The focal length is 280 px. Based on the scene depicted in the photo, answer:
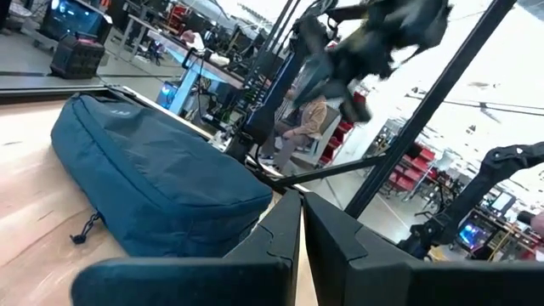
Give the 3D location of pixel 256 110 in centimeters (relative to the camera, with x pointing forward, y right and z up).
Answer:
(68.6, -4.5, 11.1)

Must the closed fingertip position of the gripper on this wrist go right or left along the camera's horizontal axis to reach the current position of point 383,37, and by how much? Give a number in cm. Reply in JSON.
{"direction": "right", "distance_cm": 14.4}

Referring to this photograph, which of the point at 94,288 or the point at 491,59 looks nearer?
the point at 94,288

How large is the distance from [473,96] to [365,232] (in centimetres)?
508.1

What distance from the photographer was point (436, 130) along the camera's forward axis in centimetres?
437.9

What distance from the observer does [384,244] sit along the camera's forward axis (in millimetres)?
64

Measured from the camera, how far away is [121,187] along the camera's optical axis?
12.05 inches

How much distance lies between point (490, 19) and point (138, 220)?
76.1cm

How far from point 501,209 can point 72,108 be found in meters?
4.654

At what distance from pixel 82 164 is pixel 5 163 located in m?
0.086

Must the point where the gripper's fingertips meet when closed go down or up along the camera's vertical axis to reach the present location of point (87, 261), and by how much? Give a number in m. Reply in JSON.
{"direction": "down", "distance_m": 0.088}

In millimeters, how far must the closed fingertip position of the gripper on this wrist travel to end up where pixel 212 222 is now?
226

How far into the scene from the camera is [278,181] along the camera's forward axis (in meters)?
0.782

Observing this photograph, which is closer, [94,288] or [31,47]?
[94,288]

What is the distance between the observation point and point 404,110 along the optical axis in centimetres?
374.3

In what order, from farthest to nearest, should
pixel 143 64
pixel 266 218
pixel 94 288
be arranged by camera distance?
pixel 143 64 > pixel 266 218 > pixel 94 288

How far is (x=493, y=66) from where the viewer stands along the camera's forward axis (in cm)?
380.2

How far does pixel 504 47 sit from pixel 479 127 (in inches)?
44.33

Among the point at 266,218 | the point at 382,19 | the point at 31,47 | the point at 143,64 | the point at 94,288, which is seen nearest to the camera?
the point at 94,288

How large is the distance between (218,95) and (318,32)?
2.479m

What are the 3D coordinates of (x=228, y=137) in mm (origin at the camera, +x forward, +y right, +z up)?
(820, -137, 54)

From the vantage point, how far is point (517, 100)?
380.1cm

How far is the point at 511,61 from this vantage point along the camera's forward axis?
143.99 inches

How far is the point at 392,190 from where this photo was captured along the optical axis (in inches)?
176.31

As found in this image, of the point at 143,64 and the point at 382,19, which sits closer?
the point at 382,19

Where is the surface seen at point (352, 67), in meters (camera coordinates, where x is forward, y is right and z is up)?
(0.394, 0.112, 0.126)

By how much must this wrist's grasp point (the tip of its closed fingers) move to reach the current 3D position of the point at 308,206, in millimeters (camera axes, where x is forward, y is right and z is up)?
(-21, 1, 3)
